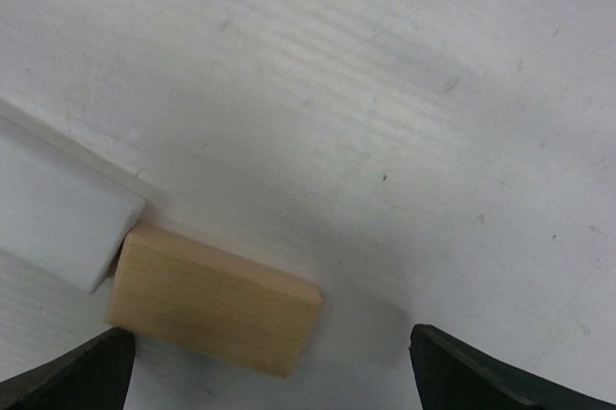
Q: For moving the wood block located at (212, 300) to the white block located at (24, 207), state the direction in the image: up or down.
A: up
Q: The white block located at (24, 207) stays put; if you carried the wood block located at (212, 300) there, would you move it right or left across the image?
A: left
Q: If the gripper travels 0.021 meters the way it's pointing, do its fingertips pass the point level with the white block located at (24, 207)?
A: yes
